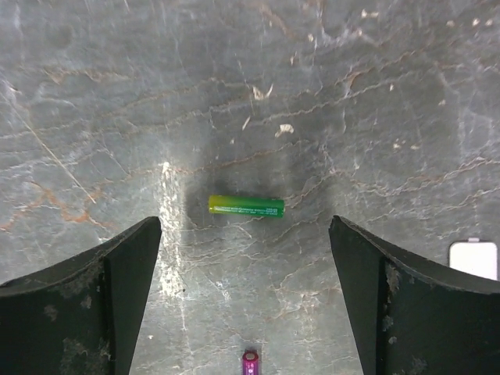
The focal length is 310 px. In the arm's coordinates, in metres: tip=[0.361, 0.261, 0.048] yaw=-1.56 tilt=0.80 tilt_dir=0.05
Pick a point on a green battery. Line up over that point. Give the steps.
Green battery: pixel (219, 203)
Going straight down, the gripper lands at: (246, 215)
Offset right in the image ≈ -0.015 m
Offset up in the image ≈ 0.007 m
Image right, in the arm's axes = (cos(yaw), sin(yaw)) = (cos(-1.56), sin(-1.56)) = (0.011, -1.000)
Image up, in the arm's axes = (-sin(yaw), cos(yaw)) = (1.000, 0.011)
Move = offset right × image right + offset up × image up = -0.015 × (0.011, -1.000) + 0.007 × (1.000, 0.011) = (0.007, 0.015) m
New position = tip + move = (0.361, 0.261) + (0.007, 0.015) = (0.368, 0.276) m
Distance to move = √(0.007² + 0.015²) = 0.017 m
Lined up to begin with (within 0.02 m)? 0.017 < 0.02, so yes
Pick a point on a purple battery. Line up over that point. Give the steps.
Purple battery: pixel (251, 358)
Going straight down, the gripper lands at: (246, 215)
Offset right in the image ≈ 0.003 m
Offset up in the image ≈ -0.090 m
Image right, in the arm's axes = (cos(yaw), sin(yaw)) = (cos(-1.56), sin(-1.56)) = (0.011, -1.000)
Image up, in the arm's axes = (-sin(yaw), cos(yaw)) = (1.000, 0.011)
Move = offset right × image right + offset up × image up = 0.003 × (0.011, -1.000) + (-0.090) × (1.000, 0.011) = (-0.090, -0.004) m
New position = tip + move = (0.361, 0.261) + (-0.090, -0.004) = (0.271, 0.257) m
Distance to move = √((-0.090)² + (-0.004)²) = 0.090 m
Lined up to begin with (within 0.02 m)? 0.090 ≥ 0.02, so no
